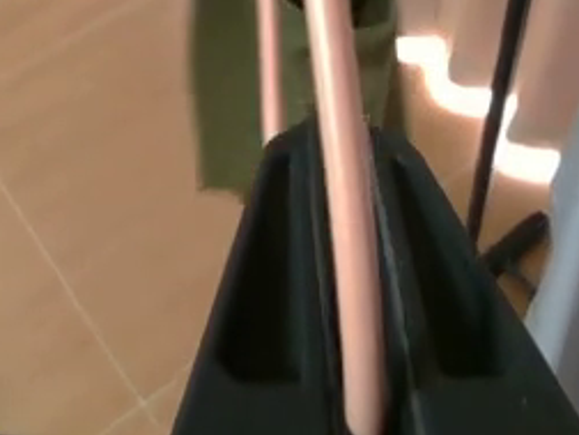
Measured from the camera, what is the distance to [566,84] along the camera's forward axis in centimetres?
107.0

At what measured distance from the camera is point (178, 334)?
1.256 meters

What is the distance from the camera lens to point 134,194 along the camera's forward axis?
139.9 centimetres

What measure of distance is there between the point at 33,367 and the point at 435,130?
80.4 cm

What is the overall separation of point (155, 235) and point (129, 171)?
6.09 inches

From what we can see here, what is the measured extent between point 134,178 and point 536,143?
0.726 m

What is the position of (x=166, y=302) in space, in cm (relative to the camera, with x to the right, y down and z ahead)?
(-20.9, 14.6, 128.6)

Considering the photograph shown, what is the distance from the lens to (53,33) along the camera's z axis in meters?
1.625

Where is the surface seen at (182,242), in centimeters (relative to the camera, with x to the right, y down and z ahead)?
(-18.9, 4.5, 133.7)

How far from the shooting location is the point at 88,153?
1.461 m

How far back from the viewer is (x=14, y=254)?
137.6 centimetres

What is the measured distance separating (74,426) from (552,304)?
2.839ft

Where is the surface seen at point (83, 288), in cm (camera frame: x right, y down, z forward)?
(-36.1, 12.6, 132.2)

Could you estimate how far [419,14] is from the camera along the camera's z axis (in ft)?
4.091

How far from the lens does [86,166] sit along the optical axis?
56.97 inches

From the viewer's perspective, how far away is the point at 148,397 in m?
1.213

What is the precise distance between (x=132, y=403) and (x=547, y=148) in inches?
30.85
